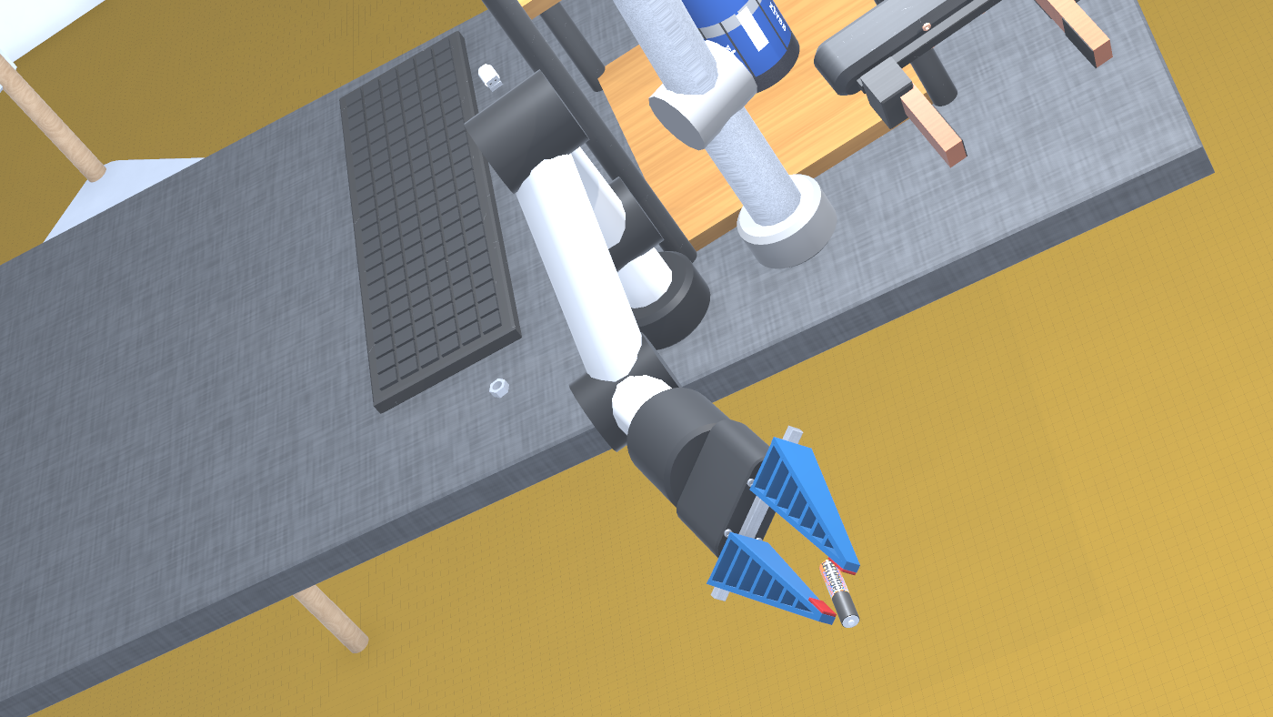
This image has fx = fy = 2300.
**How far is the keyboard located at (425,226) to the battery located at (839,594)? Roughly is fine. Use a full sentence.**
The real-world distance between the keyboard located at (425,226) and the battery located at (839,594) is approximately 0.7 metres.

**Now determine: the plug located at (489,77) or the nut located at (499,388), which is farther from the camera? Use a full sentence.**
Out of the plug located at (489,77) and the nut located at (499,388), the one further from the camera is the plug.

**How much extra distance from the camera does the keyboard located at (425,226) have compared with the battery located at (839,594)? Roughly is fine. Use a full sentence.**
From the viewpoint, the keyboard located at (425,226) is farther than the battery located at (839,594) by approximately 0.6 metres.

